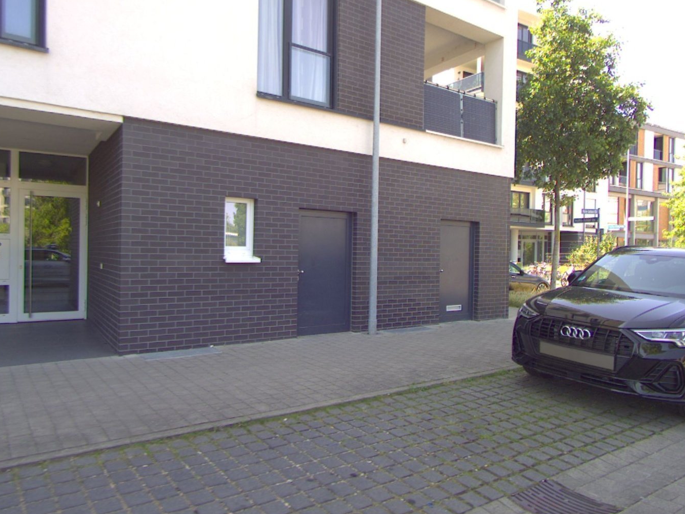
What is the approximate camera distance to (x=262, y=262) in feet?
25.0

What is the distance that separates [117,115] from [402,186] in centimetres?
515

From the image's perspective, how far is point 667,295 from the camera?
5.44 metres

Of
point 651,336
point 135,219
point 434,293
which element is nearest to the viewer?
point 651,336

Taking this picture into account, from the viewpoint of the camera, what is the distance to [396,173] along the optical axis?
30.6ft

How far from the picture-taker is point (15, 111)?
5.93 m

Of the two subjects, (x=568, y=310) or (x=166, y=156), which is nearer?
(x=568, y=310)

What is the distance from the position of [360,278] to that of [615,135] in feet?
34.7

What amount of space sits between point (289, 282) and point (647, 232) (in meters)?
52.1

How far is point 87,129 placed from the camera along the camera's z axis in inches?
285

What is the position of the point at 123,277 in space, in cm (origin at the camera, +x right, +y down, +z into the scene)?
(-284, 26, 635)

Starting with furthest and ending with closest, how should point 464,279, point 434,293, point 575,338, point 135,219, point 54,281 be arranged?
point 54,281 → point 464,279 → point 434,293 → point 135,219 → point 575,338

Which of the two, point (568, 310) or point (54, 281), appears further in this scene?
point (54, 281)

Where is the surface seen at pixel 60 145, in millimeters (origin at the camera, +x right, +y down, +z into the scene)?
(-5032, -1907, 8621)

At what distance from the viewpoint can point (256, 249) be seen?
752 cm

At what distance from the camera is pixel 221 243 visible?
7.36m

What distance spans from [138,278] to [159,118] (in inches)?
82.0

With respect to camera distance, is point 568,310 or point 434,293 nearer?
point 568,310

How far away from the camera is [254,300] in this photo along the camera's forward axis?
7513 mm

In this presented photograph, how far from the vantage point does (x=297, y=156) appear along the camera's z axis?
794 cm

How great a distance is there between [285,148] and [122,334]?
359 cm

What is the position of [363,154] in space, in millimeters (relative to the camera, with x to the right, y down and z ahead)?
(356, -1732, 8880)

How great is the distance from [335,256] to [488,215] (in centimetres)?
407
